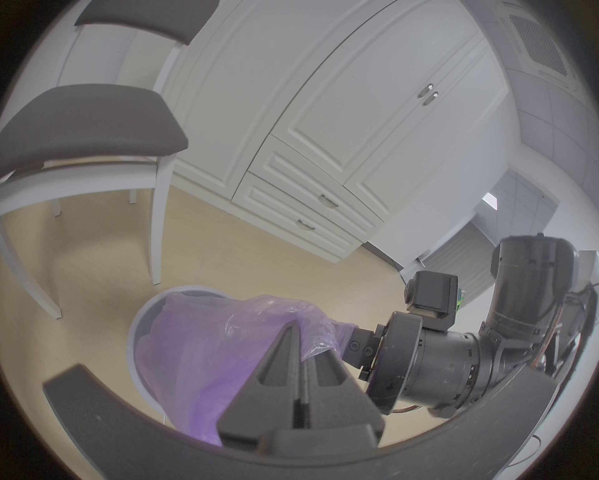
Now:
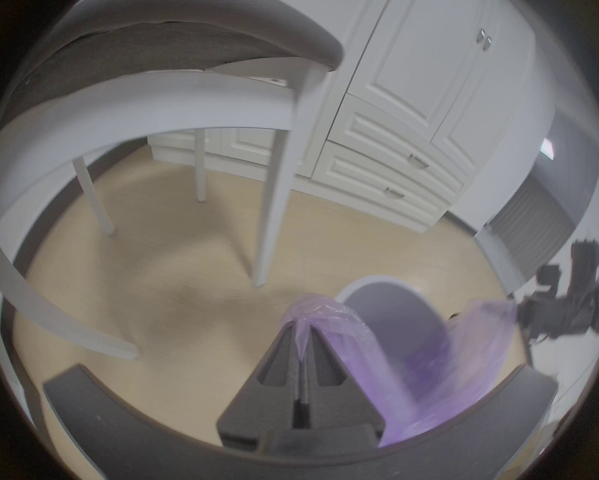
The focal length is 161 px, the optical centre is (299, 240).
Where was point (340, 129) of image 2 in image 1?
[259, 164]
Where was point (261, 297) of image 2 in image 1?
[155, 293]
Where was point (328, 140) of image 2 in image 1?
[248, 171]
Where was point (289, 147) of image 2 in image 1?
[155, 196]
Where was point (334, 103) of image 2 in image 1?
[258, 141]
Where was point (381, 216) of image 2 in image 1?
[294, 243]
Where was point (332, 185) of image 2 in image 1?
[249, 209]
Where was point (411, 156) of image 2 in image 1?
[322, 195]
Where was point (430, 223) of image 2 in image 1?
[341, 256]
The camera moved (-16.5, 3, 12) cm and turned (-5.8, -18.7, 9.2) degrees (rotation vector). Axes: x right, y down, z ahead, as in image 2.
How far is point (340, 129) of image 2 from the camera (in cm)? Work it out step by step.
Match in image 1: (259, 164)
Lens distortion: too large to triangulate
Depth ≈ 50.5 cm
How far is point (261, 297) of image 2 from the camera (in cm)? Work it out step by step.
Match in image 1: (155, 293)
Lens distortion: too large to triangulate
Depth ≈ 37.2 cm
